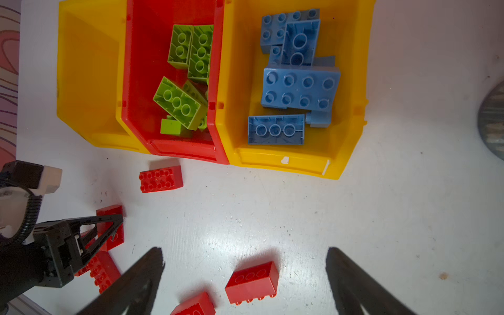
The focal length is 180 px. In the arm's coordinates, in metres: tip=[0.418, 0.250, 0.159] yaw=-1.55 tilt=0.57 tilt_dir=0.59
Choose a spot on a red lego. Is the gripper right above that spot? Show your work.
Red lego: at (252, 282)
Spot straight below the gripper: (275, 198)
Offset right in the image: about -0.023 m
Offset up in the image: about -0.092 m
Image right, in the arm's axes = (cos(yaw), sin(yaw)) = (cos(-1.55), sin(-1.55)) = (0.021, -1.000)
Image up, in the arm's axes = (-sin(yaw), cos(yaw)) = (1.000, 0.021)
Move = offset right * image right + offset up * image up = -0.023 * (0.021, -1.000) + (-0.092) * (1.000, 0.021) = (-0.092, 0.021) m
New position = tip + move = (0.418, 0.250) + (-0.092, 0.021) = (0.326, 0.271) m
Length of the move = sqrt((-0.092)^2 + 0.021^2) = 0.094 m
Lined up (within 0.02 m)? 0.094 >= 0.02, so no
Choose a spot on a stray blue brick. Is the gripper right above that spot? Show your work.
Stray blue brick: at (281, 129)
Spot straight below the gripper: (275, 198)
Offset right in the image: about 0.010 m
Offset up in the image: about 0.080 m
Image right, in the arm's axes = (cos(yaw), sin(yaw)) = (cos(-1.55), sin(-1.55)) = (0.021, -1.000)
Image up, in the arm's axes = (-sin(yaw), cos(yaw)) = (1.000, 0.021)
Move = offset right * image right + offset up * image up = 0.010 * (0.021, -1.000) + 0.080 * (1.000, 0.021) = (0.080, -0.008) m
New position = tip + move = (0.418, 0.250) + (0.080, -0.008) = (0.498, 0.242) m
Length of the move = sqrt(0.080^2 + (-0.008)^2) = 0.080 m
Lined up (within 0.02 m)? 0.080 >= 0.02, so no
